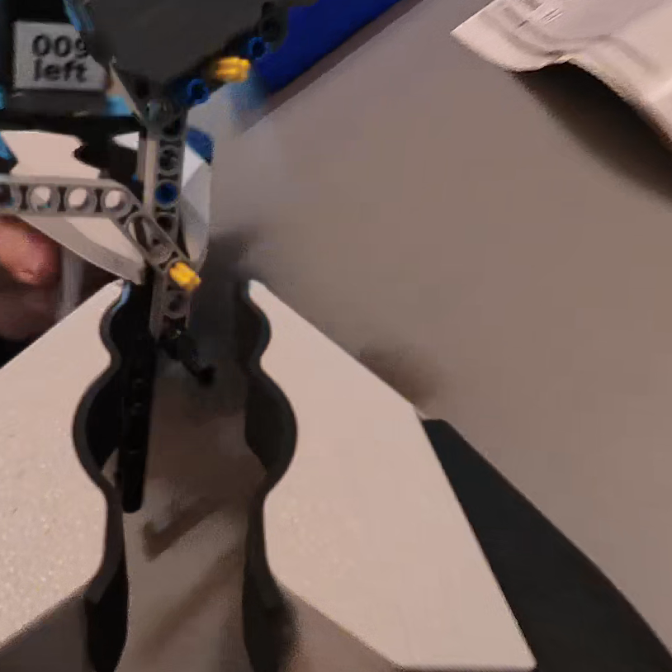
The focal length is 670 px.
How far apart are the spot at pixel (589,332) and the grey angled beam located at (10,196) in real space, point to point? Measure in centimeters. Approximately 14.2 centimeters.
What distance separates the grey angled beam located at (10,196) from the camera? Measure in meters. Maybe 0.127 meters.
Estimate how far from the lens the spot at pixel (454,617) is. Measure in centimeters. It's about 7.2 centimeters away.
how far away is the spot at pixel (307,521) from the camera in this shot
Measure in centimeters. 7.9 centimeters, roughly.
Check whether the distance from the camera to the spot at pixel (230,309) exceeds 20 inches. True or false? false
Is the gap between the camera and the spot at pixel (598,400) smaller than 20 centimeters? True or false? true
